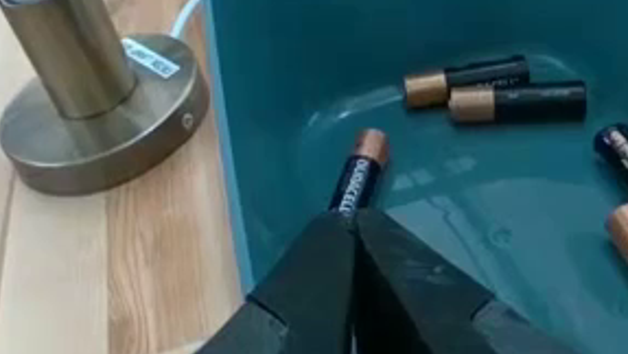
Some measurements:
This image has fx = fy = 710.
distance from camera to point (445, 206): 0.255 m
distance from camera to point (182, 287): 0.253 m
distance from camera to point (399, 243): 0.092 m
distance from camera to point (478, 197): 0.255 m
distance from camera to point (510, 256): 0.233 m
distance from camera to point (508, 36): 0.289 m
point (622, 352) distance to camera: 0.201 m
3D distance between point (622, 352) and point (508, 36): 0.138 m
